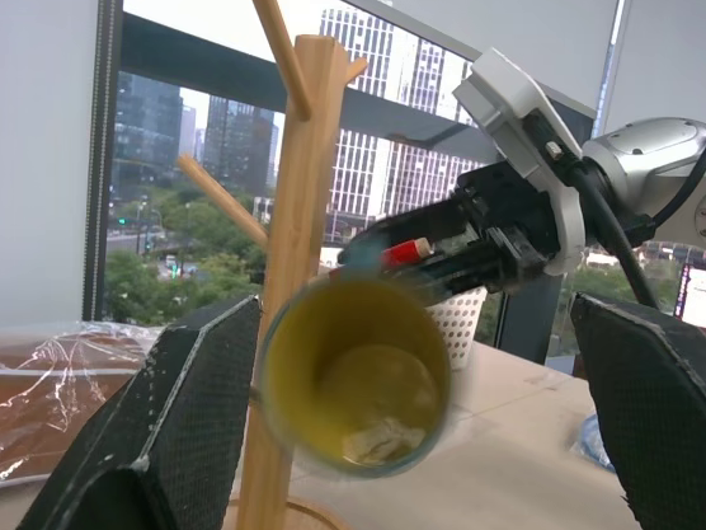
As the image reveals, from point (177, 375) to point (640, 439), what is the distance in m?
0.066

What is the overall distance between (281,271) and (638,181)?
18.6 cm

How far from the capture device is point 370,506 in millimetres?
351

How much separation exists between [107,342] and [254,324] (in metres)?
0.320

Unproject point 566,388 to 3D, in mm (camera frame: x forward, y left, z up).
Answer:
(697, -305, -176)

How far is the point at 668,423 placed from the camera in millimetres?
65

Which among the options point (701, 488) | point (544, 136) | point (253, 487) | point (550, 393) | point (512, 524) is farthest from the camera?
point (550, 393)

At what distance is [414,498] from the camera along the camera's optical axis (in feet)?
1.200

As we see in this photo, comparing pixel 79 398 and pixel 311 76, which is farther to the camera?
pixel 79 398

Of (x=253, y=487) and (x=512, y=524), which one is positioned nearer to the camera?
(x=253, y=487)

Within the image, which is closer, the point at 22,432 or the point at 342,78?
the point at 342,78

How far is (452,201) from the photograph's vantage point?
0.809ft

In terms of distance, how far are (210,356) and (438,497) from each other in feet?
1.147

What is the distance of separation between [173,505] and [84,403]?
0.309 m

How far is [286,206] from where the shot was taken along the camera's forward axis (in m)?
0.241

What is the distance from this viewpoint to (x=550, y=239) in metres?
0.229

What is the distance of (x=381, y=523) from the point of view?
332mm

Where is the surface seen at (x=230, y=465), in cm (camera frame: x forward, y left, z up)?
(8.1, 2.0, -3.3)

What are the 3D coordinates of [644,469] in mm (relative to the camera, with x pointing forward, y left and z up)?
(70, -43, -30)

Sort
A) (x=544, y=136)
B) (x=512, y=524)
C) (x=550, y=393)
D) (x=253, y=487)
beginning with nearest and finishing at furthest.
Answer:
1. (x=544, y=136)
2. (x=253, y=487)
3. (x=512, y=524)
4. (x=550, y=393)

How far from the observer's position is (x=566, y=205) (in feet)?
0.728

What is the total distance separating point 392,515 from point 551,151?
26.7cm

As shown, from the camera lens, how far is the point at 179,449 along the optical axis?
6.3 cm
